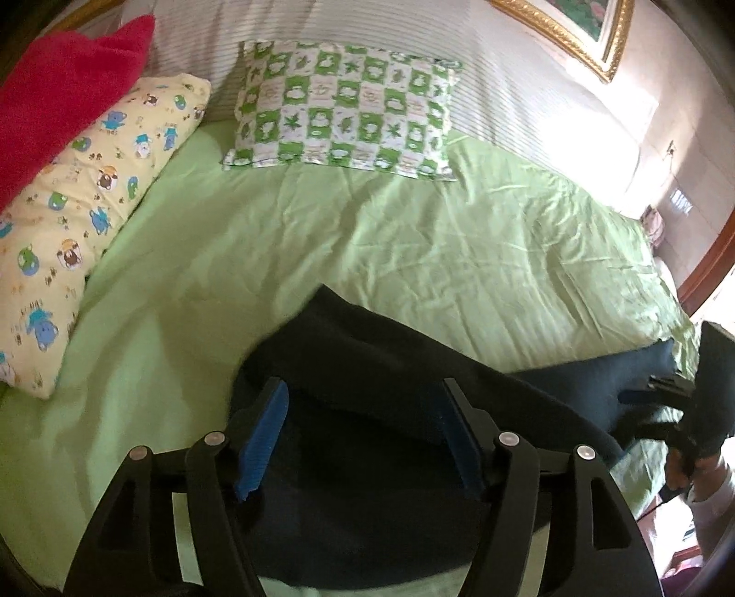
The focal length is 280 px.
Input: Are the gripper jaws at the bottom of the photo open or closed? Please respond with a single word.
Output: Open
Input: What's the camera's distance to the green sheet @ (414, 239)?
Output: approximately 32.7 centimeters
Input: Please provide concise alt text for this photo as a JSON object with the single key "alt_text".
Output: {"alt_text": "A robotic gripper above dark fabric lying on a bed with a green sheet and patterned pillows."}
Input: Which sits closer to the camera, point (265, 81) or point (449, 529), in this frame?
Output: point (449, 529)
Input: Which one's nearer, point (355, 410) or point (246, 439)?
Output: point (246, 439)
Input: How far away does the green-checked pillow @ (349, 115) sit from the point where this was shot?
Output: approximately 33.0 centimeters
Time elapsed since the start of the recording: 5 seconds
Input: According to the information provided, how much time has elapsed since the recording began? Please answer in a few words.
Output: 5 seconds
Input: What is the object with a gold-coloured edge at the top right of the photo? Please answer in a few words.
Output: A framed picture
